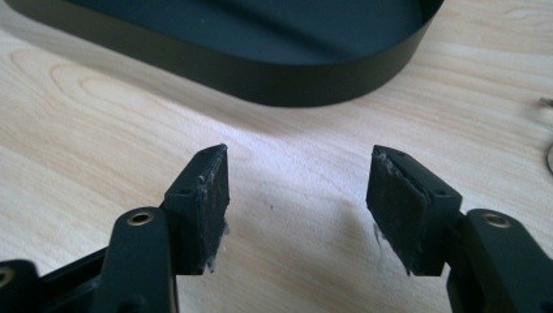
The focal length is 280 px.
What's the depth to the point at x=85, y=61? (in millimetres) About 158 millimeters from the camera.
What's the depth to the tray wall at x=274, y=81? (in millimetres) About 125 millimeters from the camera.
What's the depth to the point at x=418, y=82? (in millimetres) About 147 millimeters from the camera.
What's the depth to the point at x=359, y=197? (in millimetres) About 120 millimeters from the camera.
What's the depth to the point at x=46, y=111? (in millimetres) About 143 millimeters from the camera.
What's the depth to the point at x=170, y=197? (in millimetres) About 67 millimeters from the camera.
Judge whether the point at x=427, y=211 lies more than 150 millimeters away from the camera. No
